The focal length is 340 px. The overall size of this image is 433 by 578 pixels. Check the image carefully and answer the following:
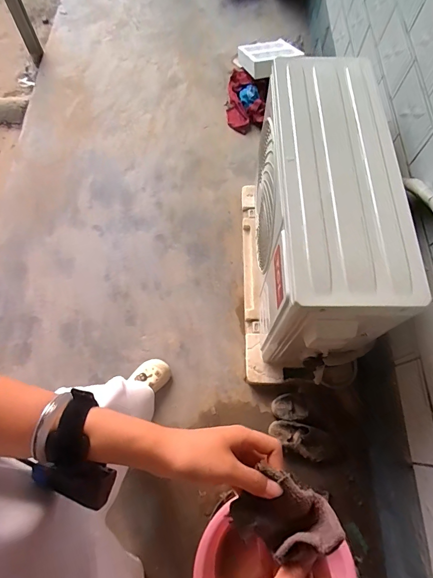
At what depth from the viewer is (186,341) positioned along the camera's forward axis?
1.288 m

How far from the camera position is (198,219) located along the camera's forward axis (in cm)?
149.4

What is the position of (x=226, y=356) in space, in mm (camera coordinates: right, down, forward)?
(38, 247, 1254)

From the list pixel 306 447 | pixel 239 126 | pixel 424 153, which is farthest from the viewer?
pixel 239 126

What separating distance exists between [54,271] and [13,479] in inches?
46.59

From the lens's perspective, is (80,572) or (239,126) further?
(239,126)

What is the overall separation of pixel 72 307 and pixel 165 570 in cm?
92.9

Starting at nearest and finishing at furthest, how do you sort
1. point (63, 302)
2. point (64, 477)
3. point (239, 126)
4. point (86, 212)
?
point (64, 477)
point (63, 302)
point (86, 212)
point (239, 126)

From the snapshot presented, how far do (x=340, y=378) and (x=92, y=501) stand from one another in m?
1.030

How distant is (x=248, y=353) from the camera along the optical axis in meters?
1.209

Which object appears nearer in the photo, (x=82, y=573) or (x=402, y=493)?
(x=82, y=573)

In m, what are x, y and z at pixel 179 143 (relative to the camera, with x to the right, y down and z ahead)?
(-0.179, -0.702, 1.664)

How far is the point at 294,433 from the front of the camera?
3.626 ft

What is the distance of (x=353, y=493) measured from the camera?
42.74 inches

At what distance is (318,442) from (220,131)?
1470 mm

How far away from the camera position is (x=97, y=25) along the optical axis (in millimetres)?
2173

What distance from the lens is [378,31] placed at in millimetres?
1271

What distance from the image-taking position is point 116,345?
126.9cm

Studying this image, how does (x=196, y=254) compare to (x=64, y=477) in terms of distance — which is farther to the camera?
(x=196, y=254)

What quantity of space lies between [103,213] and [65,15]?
157.9cm

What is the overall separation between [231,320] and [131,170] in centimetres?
84.3

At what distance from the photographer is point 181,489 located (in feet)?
3.719

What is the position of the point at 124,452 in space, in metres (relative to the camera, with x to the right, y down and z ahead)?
(-0.078, 0.139, 0.290)
